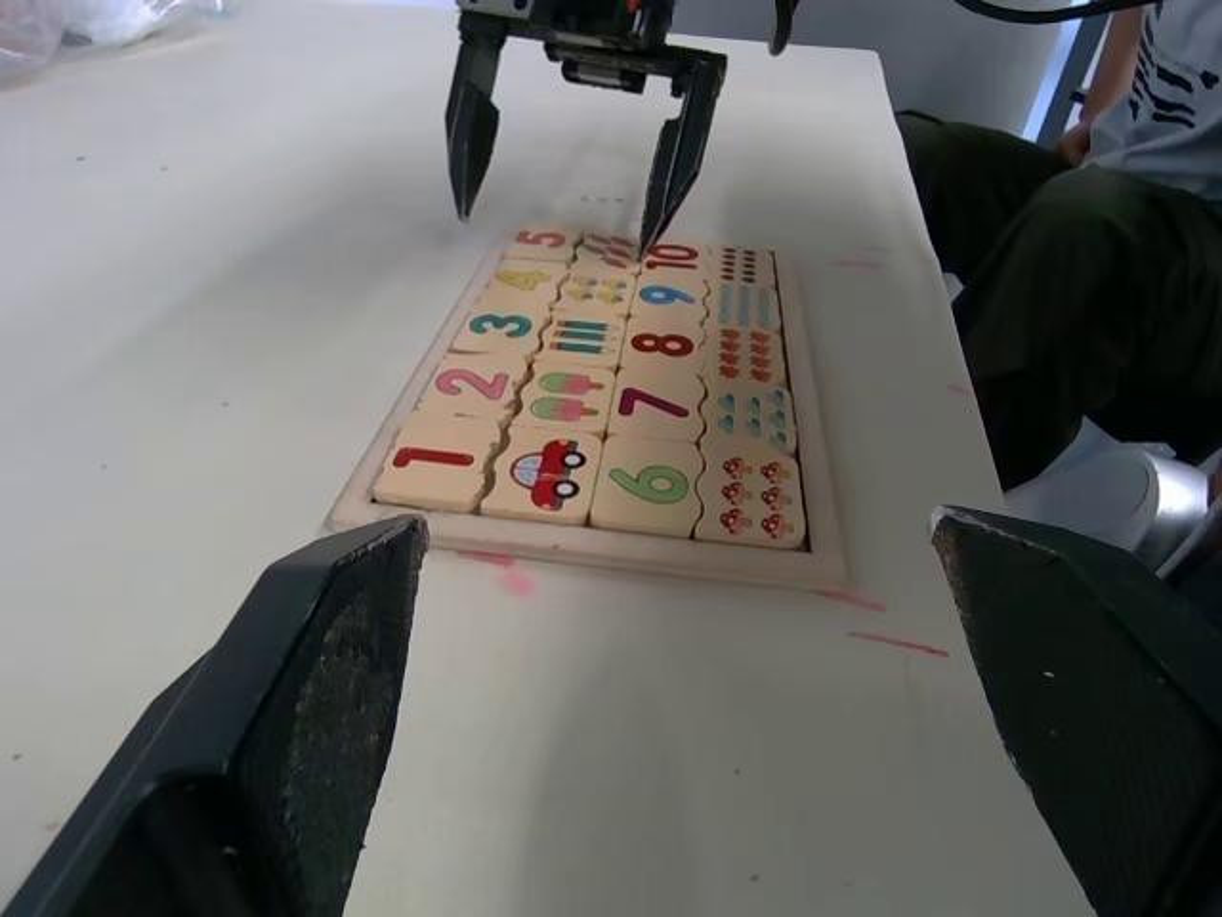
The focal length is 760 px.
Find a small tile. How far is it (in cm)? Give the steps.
Location: (646, 476)
Opposite edges: (598, 480), (695, 492)
Size in pixels = √((695 − 598)² + (492 − 480)²) = 98 px
True size ≈ 2.6 cm
Distance = focal length × true size / size in pixels = 760 × 2.6 / 98 = 20.2 cm
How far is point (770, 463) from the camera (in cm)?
21.6
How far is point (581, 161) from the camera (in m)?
0.426
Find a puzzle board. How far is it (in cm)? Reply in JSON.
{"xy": [604, 409], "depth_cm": 23.2}
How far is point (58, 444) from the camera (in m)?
0.210
